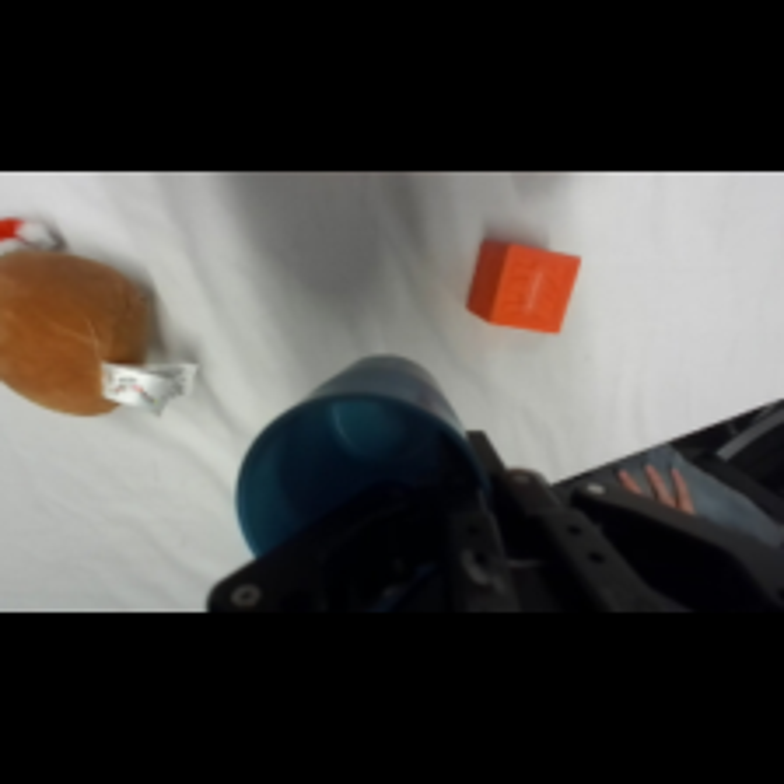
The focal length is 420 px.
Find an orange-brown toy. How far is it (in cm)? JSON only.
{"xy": [64, 316], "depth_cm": 24.7}
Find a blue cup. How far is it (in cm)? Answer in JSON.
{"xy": [386, 421], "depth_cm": 19.3}
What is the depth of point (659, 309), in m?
0.371
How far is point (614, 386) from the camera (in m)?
0.392
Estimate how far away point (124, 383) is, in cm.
26.8
